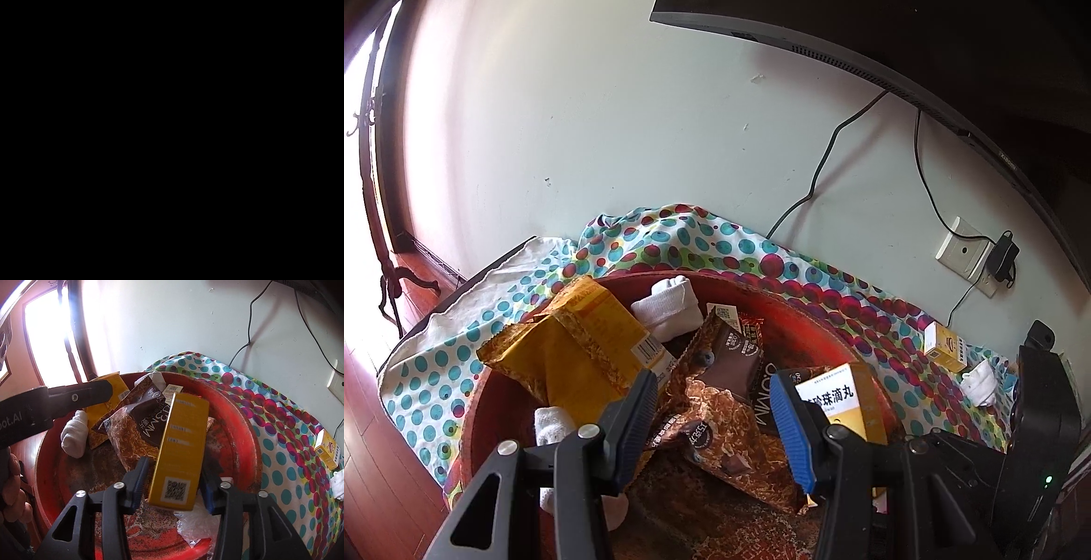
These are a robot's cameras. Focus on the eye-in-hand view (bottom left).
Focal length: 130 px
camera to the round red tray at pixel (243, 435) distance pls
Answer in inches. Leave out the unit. 6.4
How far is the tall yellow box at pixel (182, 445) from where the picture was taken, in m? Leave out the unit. 0.085
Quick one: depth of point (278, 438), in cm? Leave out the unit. 18.5
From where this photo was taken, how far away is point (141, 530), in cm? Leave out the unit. 10.7
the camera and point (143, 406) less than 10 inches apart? Yes
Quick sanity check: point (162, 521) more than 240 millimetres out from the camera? No
